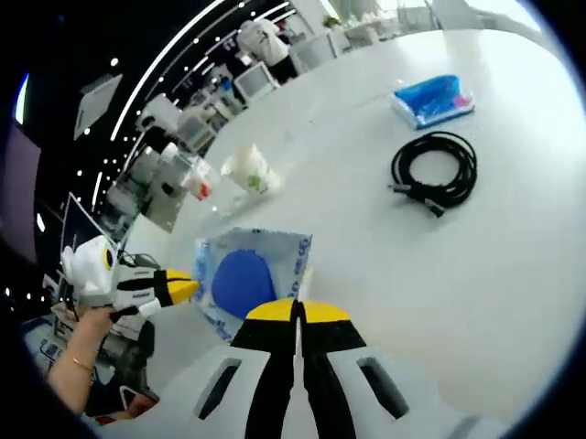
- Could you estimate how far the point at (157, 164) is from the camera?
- About 3600 mm.
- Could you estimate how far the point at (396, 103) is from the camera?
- About 245 mm.
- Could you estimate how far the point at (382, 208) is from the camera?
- About 194 mm.
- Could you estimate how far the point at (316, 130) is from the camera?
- About 357 mm.
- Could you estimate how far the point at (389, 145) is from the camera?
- About 233 mm.
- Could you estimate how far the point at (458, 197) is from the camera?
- About 140 mm.
